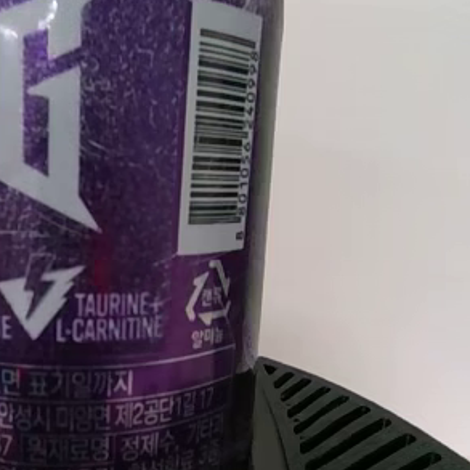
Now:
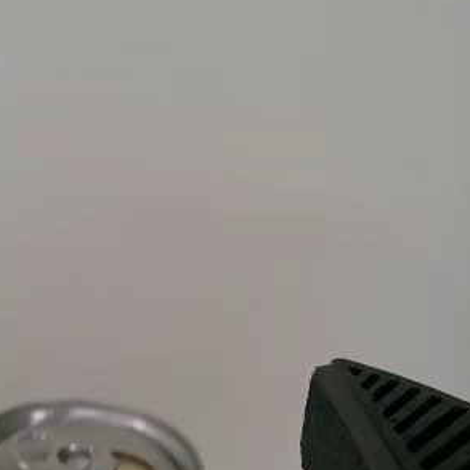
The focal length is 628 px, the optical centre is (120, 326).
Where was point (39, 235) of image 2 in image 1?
out of view
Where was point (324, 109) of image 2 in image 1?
out of view
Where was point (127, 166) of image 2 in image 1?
out of view
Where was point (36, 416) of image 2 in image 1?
out of view
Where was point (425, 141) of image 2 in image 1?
out of view
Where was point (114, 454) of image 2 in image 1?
out of view
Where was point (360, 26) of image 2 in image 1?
out of view
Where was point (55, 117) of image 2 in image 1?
out of view
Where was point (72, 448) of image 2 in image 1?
out of view
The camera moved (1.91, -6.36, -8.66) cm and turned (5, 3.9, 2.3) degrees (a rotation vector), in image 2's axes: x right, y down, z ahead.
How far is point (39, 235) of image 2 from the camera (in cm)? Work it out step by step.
Match in image 1: out of view, so can't triangulate
Depth ≈ 26.2 cm
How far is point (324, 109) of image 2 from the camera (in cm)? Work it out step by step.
Match in image 1: out of view, so can't triangulate
Depth ≈ 26.0 cm
